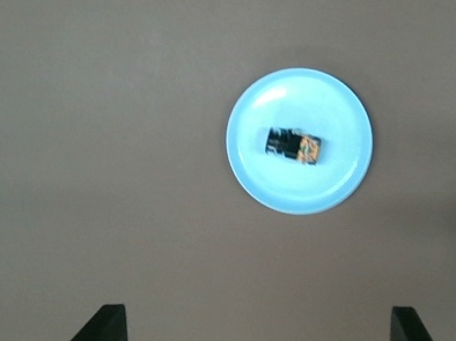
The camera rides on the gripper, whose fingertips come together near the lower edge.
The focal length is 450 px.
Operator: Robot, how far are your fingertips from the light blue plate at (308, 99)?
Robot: Around 436 mm to the light blue plate.
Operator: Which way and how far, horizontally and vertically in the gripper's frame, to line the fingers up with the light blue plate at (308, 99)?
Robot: Shift 37 mm right and 105 mm up.
